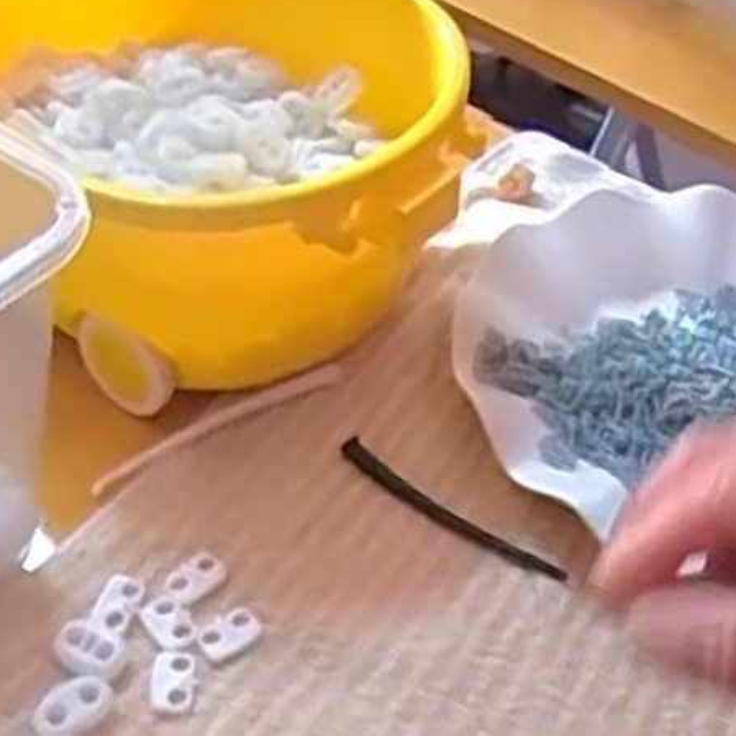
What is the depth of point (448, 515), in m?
0.417
